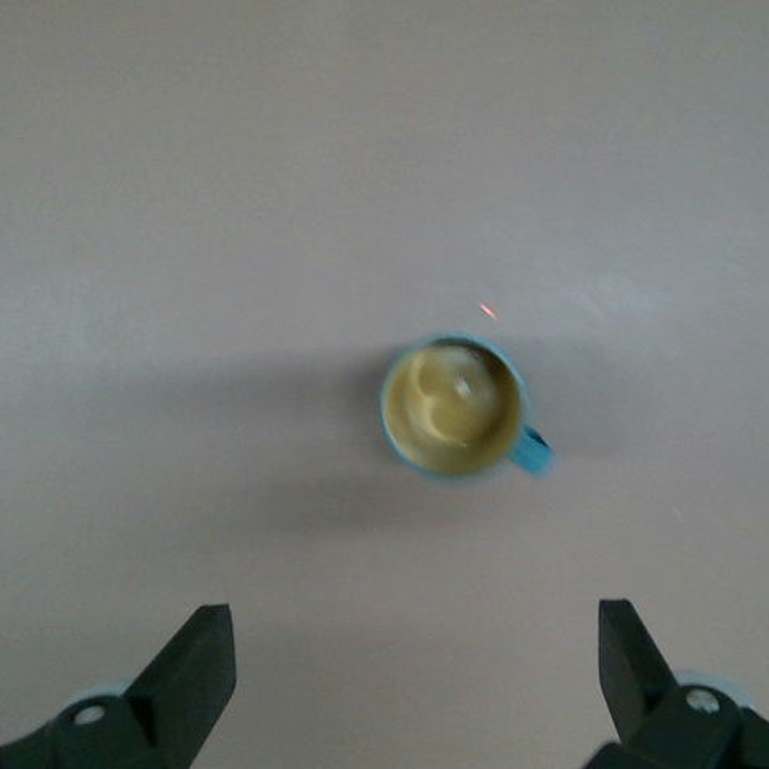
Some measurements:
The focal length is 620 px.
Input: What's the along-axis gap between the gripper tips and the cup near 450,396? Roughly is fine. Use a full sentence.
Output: The cup near 450,396 lies ahead of the gripper tips, along the gripper axis, by 10 in.
